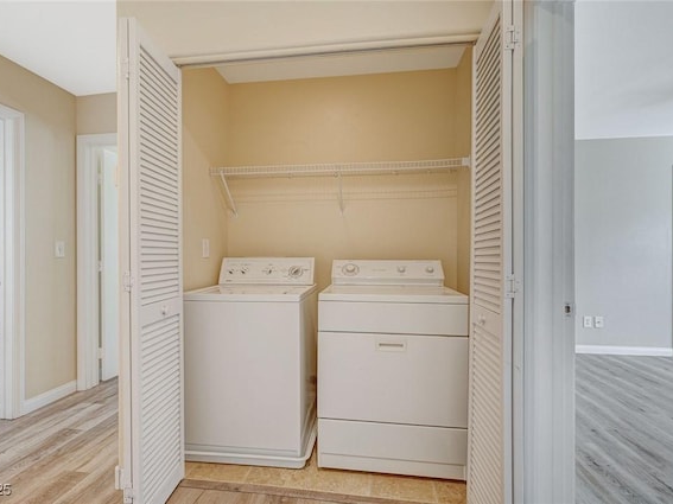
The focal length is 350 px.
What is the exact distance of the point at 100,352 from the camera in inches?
113

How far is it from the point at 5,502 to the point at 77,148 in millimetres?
2364

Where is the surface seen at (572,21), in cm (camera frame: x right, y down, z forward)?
(74, -72, 113)

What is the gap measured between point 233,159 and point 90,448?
2.01 meters

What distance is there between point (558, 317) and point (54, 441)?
268 centimetres

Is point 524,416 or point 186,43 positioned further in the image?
point 186,43

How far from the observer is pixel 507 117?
43.8 inches

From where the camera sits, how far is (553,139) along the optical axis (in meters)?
1.13

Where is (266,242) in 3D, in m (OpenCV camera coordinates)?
(-0.51, -0.07, 2.53)

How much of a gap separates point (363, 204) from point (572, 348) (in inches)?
62.2

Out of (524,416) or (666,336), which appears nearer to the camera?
(524,416)

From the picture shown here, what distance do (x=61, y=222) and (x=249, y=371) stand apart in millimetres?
2043

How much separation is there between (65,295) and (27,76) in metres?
1.59

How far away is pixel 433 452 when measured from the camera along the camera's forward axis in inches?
67.9

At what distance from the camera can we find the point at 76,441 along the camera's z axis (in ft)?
6.61

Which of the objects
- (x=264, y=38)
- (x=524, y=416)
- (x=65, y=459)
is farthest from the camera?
(x=65, y=459)

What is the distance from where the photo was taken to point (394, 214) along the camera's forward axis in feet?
8.04

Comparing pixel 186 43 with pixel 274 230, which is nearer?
pixel 186 43

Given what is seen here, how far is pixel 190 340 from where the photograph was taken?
1821mm

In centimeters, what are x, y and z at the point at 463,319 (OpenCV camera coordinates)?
(60, 32, 168)

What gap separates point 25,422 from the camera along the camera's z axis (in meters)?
2.23

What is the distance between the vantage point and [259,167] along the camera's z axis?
2322mm

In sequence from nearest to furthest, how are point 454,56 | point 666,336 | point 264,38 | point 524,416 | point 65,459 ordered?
point 524,416 → point 264,38 → point 65,459 → point 454,56 → point 666,336
